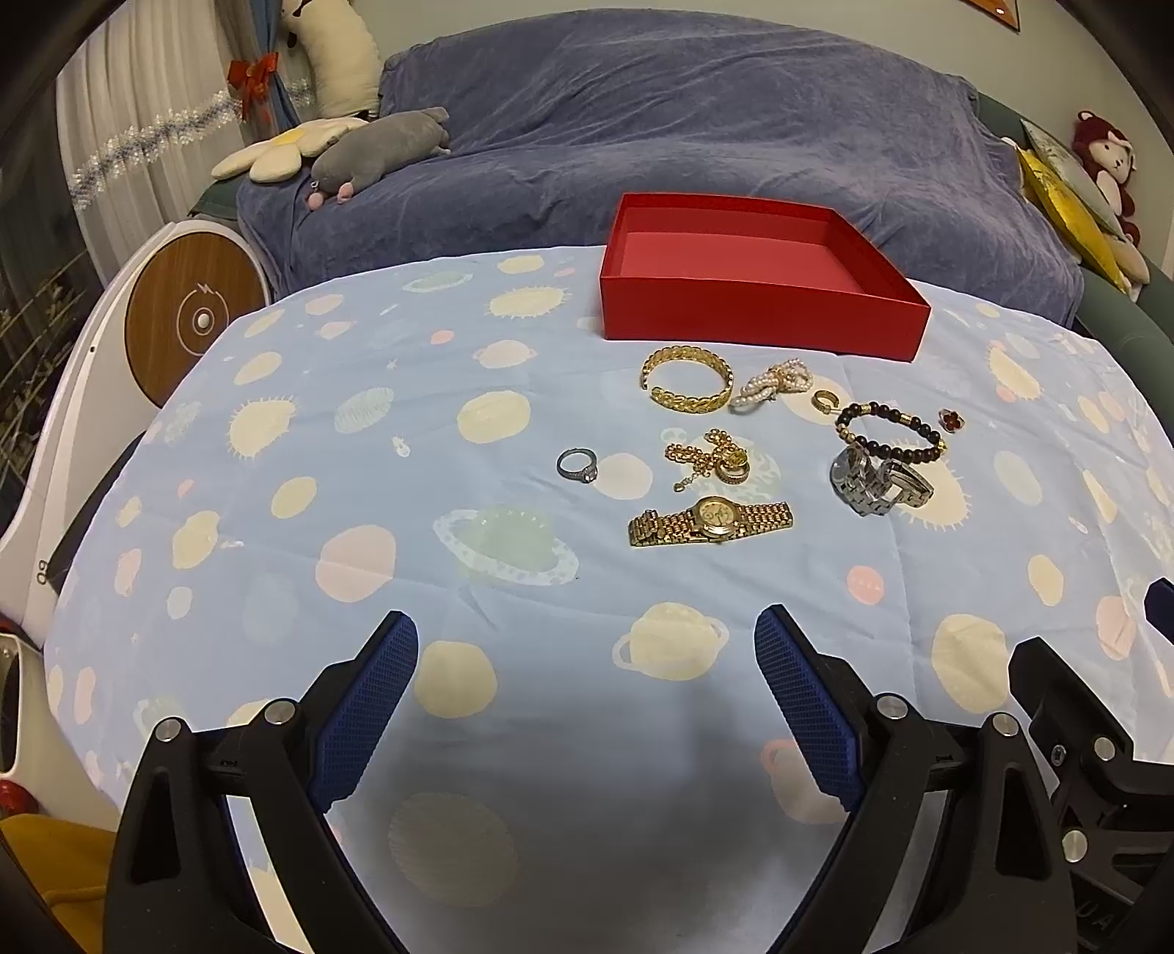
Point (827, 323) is 0.024 meters above the work surface.
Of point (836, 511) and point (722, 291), point (836, 511) is lower.
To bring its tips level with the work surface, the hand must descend 0.048 meters.
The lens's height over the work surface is 0.171 meters.
